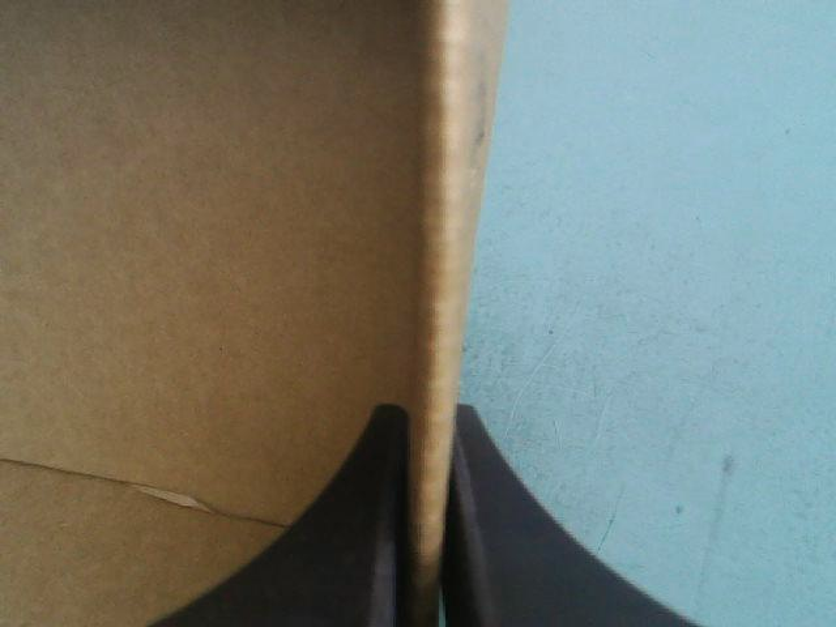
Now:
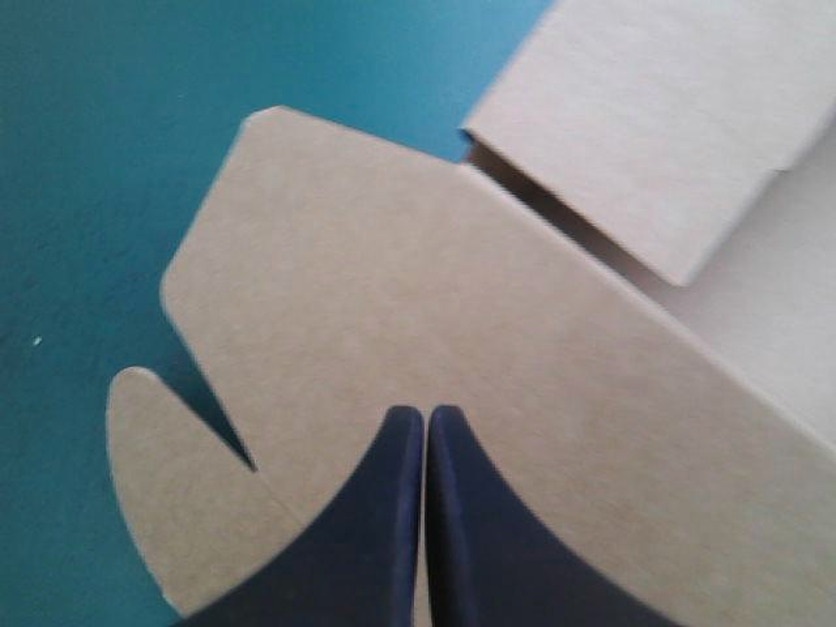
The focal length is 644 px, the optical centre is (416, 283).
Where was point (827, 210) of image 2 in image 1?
out of view
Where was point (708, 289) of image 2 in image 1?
out of view
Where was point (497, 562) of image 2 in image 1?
on the gripper
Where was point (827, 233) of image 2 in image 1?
out of view
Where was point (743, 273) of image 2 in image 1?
out of view
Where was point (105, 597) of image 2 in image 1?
out of view
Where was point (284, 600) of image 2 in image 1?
on the gripper
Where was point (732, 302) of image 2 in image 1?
out of view
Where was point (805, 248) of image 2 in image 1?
out of view
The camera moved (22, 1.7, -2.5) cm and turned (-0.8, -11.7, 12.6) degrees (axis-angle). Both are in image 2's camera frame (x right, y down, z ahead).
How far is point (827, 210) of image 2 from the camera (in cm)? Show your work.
Match in image 1: out of view, so can't triangulate
Estimated depth ≈ 31.3 cm
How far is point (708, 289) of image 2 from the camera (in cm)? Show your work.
Match in image 1: out of view, so can't triangulate
Estimated depth ≈ 31.8 cm
